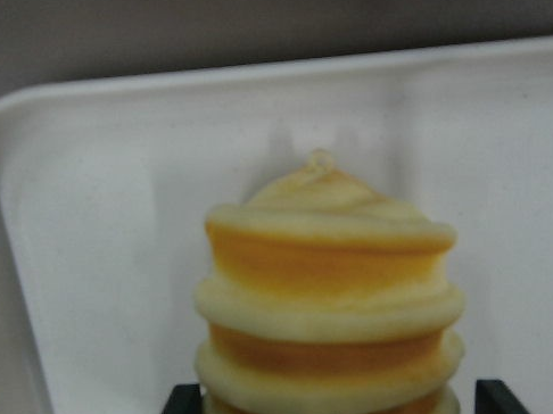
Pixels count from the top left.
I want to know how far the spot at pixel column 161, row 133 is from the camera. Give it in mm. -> The z-distance from the camera to the spot at pixel column 161, row 133 is 138 mm.
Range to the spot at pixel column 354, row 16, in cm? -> Looking through the camera, the spot at pixel column 354, row 16 is about 13.2 cm away.
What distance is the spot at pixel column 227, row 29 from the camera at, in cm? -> The camera is separated from the spot at pixel column 227, row 29 by 13.3 cm.
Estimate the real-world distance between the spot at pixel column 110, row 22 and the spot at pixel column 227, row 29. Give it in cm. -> The spot at pixel column 110, row 22 and the spot at pixel column 227, row 29 are 2.9 cm apart.
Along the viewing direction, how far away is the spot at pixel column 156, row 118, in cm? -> The camera sees the spot at pixel column 156, row 118 at a depth of 13.6 cm.
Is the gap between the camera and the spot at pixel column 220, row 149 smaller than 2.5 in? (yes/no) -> No.
